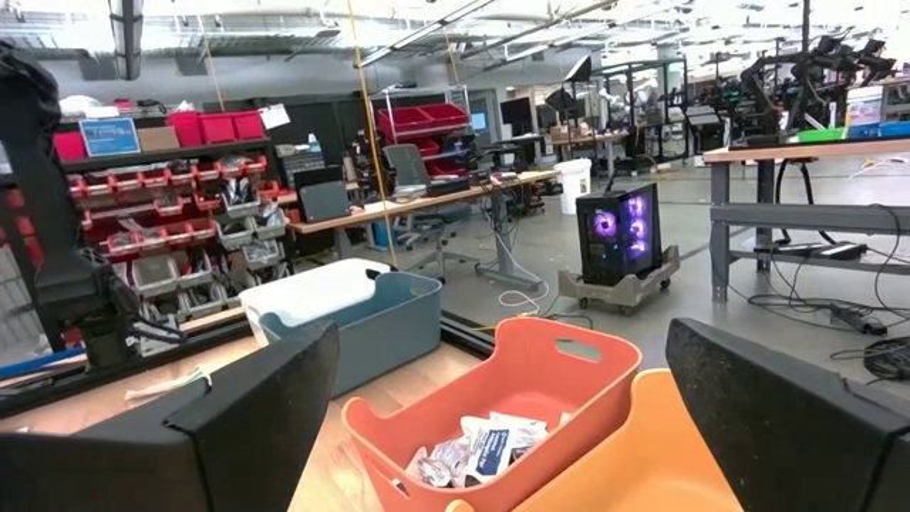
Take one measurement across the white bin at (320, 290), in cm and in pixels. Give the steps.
Physical size: about 20.9 cm
Edge pixels: (247, 320), (378, 261)
Size in the image = sqrt((378 - 247)^2 + (320 - 261)^2) = 144 px
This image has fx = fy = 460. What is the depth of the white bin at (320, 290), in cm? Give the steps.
Depth = focal length * physical size / size in the image = 460 * 20.9 / 144 = 66.8 cm
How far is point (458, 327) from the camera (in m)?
0.582
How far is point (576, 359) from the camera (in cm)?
39.9
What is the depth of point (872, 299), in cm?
212.6
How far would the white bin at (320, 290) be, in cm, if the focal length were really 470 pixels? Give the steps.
Depth = focal length * physical size / size in the image = 470 * 20.9 / 144 = 68.2 cm
